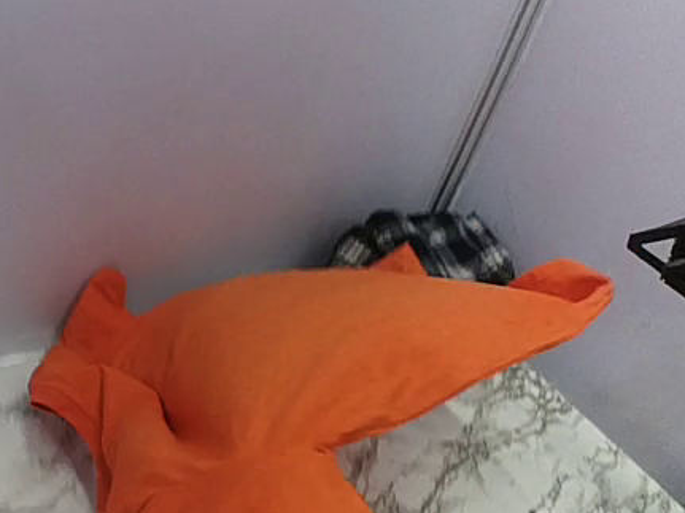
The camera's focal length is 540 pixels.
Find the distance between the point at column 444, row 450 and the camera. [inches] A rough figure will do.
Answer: Maybe 26 in.
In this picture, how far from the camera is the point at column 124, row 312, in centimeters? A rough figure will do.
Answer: I'd estimate 60 cm.
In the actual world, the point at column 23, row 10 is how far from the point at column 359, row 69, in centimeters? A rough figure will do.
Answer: My estimate is 44 cm.
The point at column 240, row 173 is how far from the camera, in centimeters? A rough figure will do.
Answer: Close to 67 cm.
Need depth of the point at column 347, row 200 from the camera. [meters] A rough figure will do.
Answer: Maybe 0.85 m.
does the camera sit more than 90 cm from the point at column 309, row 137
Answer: no
